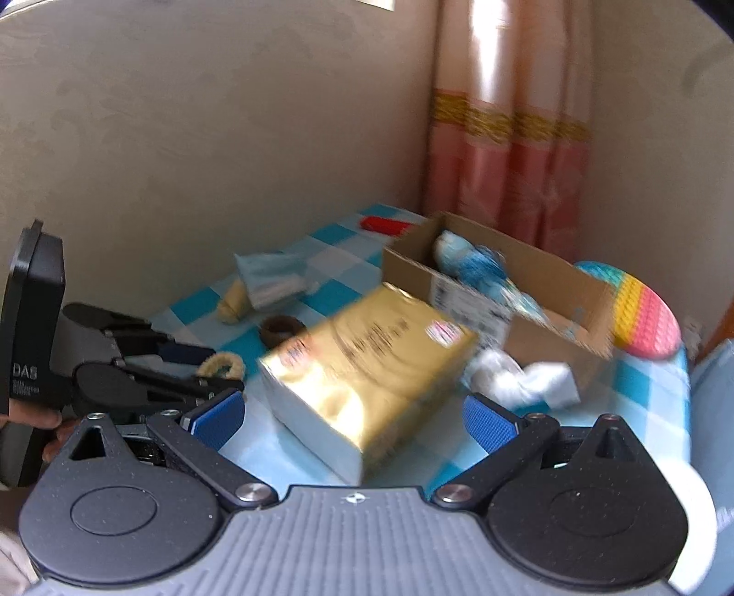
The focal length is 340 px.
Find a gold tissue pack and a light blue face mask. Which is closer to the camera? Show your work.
Gold tissue pack: at (353, 385), depth ≈ 20.5 cm
Light blue face mask: at (274, 278), depth ≈ 33.2 cm
Depths: 20.5 < 33.2
Closer to the camera: gold tissue pack
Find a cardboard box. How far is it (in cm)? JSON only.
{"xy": [577, 303], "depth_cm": 32.9}
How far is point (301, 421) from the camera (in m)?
0.22
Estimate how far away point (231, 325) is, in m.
0.33
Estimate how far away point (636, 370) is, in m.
0.29
